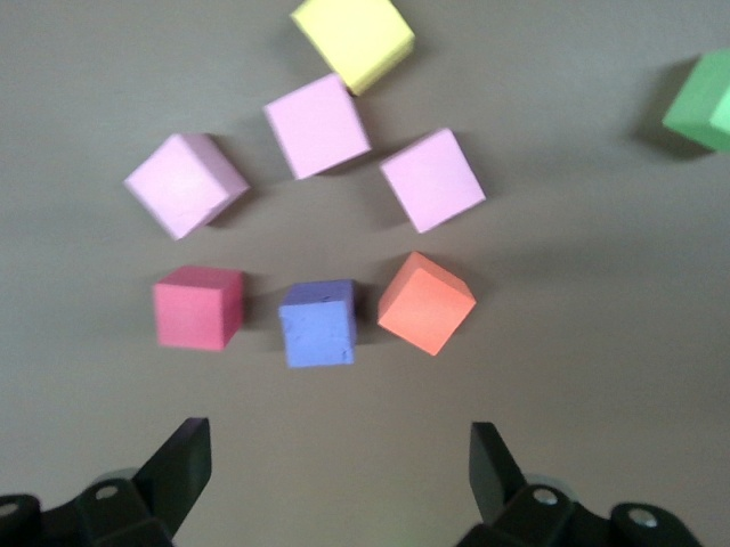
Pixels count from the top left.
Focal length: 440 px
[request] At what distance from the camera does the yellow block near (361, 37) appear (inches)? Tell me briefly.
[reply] Approximately 12.6 inches.
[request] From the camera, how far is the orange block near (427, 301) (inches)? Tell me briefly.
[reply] Looks like 14.9 inches.
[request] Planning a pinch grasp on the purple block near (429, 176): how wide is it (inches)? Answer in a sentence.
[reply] I'd say 2.4 inches.
